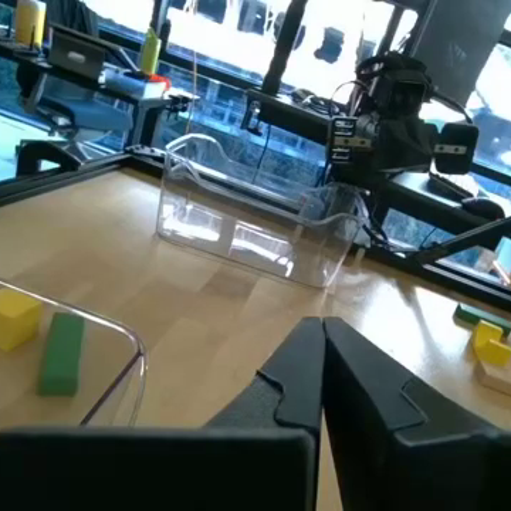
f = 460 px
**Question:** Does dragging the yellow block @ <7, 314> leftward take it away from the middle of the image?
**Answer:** yes

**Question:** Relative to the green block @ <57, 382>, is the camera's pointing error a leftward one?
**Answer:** no

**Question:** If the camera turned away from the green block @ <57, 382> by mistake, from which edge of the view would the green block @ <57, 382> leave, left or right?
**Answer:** left

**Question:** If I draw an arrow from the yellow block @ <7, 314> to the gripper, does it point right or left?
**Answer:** right

